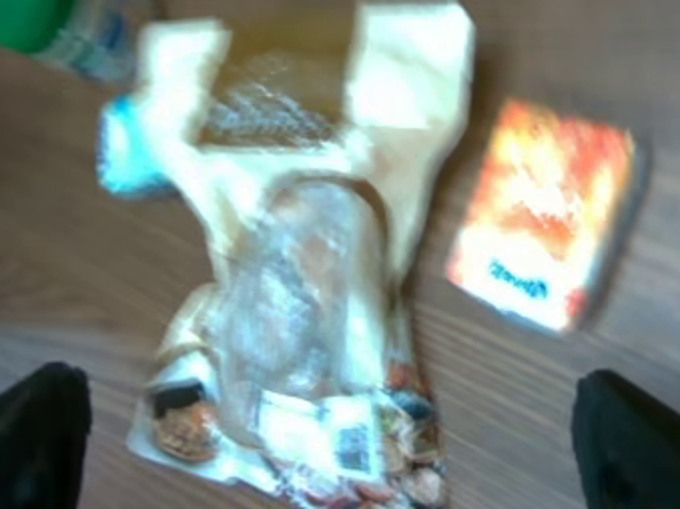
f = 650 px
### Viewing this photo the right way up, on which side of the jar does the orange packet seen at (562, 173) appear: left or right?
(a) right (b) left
a

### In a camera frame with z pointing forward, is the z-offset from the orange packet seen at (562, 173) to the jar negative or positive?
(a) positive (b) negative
a

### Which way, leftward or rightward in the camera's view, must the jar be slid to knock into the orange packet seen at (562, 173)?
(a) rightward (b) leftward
a

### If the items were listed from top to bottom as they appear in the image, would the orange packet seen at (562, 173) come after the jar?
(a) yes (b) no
a

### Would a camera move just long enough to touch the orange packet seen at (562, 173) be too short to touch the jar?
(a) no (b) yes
b

